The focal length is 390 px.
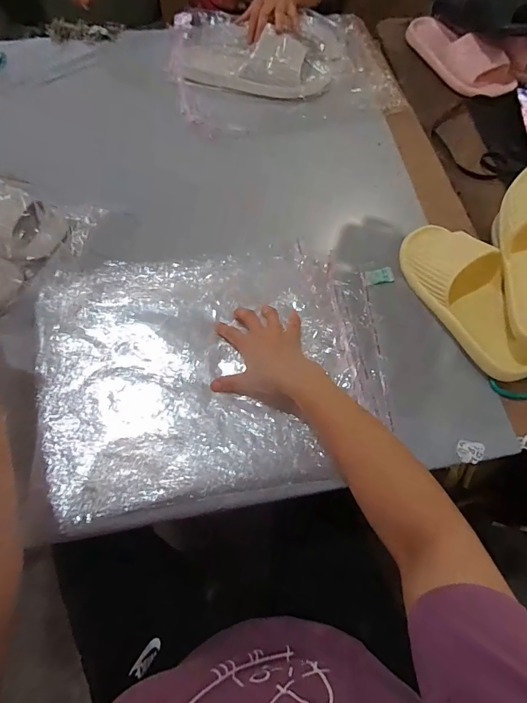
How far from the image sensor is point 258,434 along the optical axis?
462 mm

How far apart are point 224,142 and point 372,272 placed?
367mm

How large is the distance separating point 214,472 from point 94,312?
0.861 ft

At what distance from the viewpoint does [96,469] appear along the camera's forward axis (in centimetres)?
43.9

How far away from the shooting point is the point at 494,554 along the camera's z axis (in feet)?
3.419

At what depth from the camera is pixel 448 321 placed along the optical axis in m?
0.508

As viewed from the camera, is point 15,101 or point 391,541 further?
point 15,101

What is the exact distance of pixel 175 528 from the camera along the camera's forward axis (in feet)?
1.954

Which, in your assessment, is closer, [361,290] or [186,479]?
[186,479]

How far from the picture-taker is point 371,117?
2.327ft

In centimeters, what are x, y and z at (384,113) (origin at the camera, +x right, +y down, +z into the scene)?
(22.1, -43.4, 71.2)

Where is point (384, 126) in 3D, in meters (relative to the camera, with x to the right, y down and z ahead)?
(0.220, -0.407, 0.707)

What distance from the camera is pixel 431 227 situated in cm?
58.8

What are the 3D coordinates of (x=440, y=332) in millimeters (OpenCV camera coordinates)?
(232, -24, 512)

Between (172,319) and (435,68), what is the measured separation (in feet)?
2.482

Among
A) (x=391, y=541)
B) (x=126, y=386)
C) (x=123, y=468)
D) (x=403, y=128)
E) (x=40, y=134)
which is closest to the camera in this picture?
(x=391, y=541)

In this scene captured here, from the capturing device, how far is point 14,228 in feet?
1.690

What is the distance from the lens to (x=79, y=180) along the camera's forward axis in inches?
36.28

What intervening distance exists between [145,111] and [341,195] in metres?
0.627

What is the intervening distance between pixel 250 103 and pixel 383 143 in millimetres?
255

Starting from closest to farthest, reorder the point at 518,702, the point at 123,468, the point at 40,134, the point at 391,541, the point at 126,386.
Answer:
the point at 518,702 → the point at 391,541 → the point at 123,468 → the point at 126,386 → the point at 40,134

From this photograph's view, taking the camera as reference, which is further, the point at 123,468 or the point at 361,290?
the point at 361,290

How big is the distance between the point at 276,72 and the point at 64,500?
777 mm
